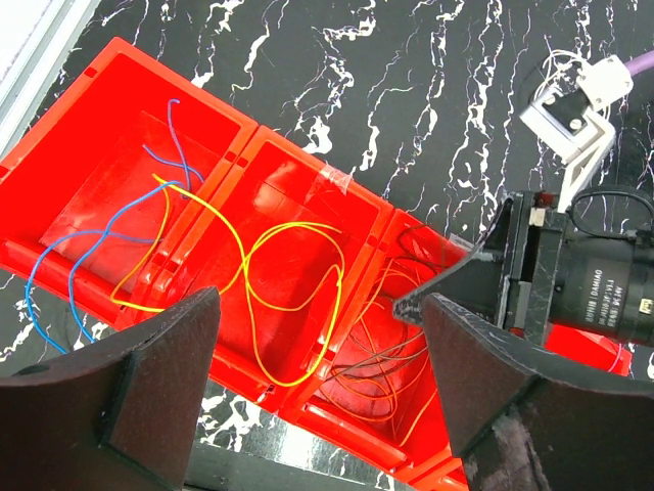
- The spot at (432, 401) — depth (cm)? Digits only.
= 31.7
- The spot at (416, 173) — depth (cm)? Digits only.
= 41.2
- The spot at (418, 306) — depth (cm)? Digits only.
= 27.0
